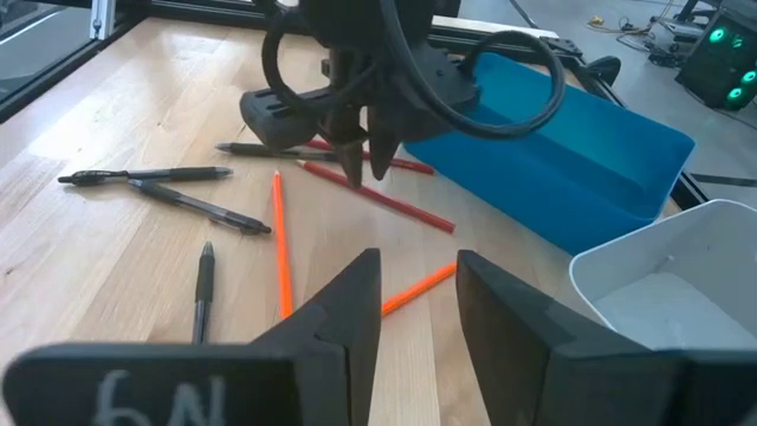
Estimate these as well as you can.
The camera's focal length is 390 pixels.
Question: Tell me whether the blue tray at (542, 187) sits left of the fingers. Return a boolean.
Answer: false

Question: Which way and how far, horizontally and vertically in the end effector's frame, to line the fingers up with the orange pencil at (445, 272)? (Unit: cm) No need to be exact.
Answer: right by 4, down by 10

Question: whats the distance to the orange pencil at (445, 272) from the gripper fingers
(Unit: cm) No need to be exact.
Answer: 21

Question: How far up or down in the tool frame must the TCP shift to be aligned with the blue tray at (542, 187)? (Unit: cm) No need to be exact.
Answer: down by 4

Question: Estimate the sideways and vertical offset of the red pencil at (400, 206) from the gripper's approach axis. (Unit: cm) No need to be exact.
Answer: right by 1, down by 7

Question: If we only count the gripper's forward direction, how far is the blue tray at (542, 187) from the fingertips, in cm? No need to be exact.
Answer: 22

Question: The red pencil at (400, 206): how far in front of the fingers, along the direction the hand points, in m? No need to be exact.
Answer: 0.24

